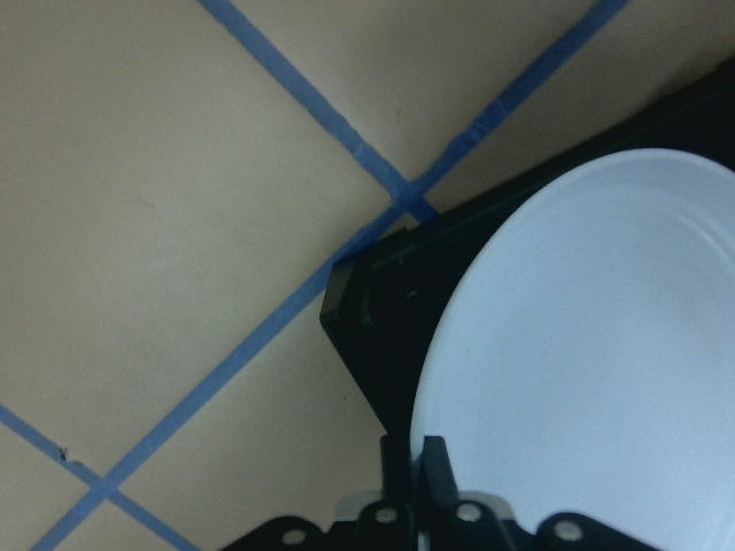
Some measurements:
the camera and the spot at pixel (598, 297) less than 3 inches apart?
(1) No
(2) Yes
1
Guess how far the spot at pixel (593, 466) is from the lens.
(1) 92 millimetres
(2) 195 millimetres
2
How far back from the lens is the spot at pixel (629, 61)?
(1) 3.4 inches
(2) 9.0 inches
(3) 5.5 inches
2
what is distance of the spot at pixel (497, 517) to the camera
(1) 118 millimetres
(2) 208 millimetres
1
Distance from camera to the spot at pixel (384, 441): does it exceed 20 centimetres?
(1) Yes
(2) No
2
